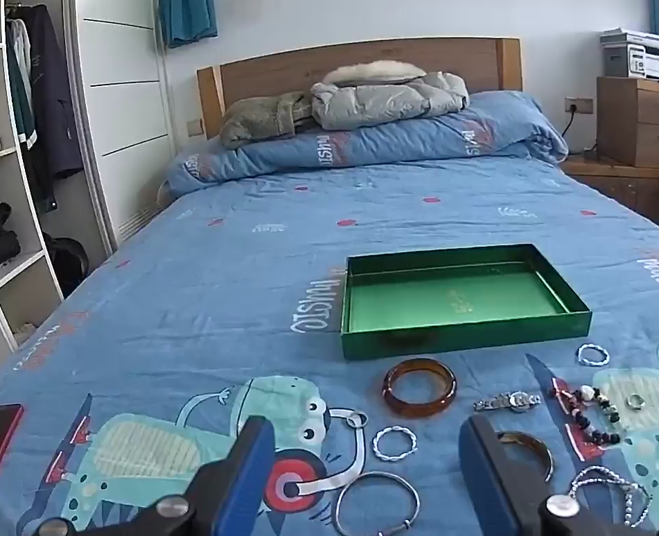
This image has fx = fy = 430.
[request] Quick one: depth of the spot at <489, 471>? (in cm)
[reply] 8.5
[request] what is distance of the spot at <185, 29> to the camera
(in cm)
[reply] 179.7
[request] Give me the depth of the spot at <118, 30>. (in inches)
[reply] 60.5
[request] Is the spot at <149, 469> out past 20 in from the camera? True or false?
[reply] False.
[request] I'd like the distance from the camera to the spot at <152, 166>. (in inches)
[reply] 75.0
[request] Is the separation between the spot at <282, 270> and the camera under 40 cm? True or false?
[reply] False.
